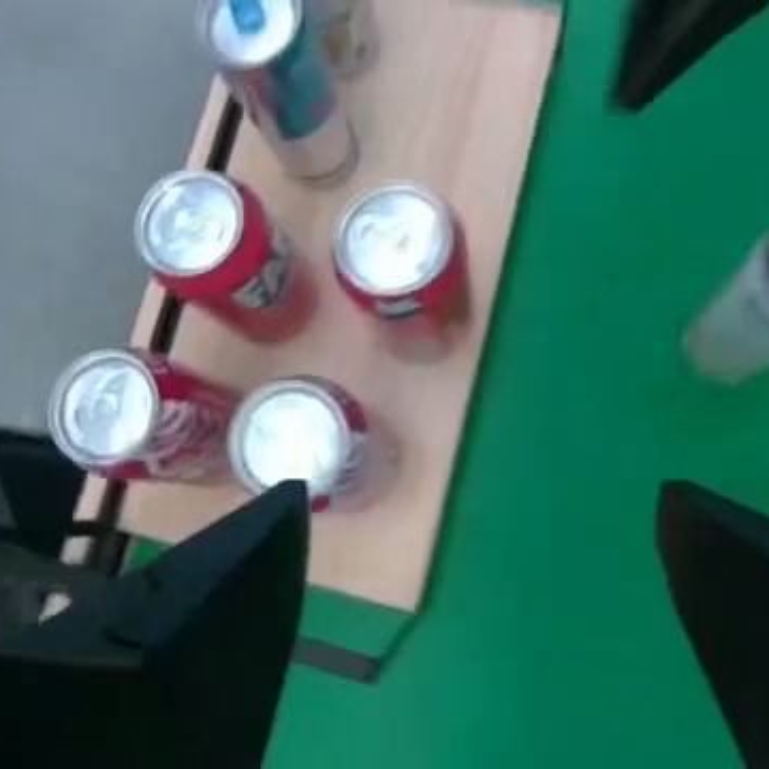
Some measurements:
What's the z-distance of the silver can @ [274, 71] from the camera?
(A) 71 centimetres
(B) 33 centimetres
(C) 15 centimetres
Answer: (B) 33 centimetres
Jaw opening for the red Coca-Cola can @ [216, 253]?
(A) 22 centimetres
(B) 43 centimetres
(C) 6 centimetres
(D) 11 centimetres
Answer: (C) 6 centimetres
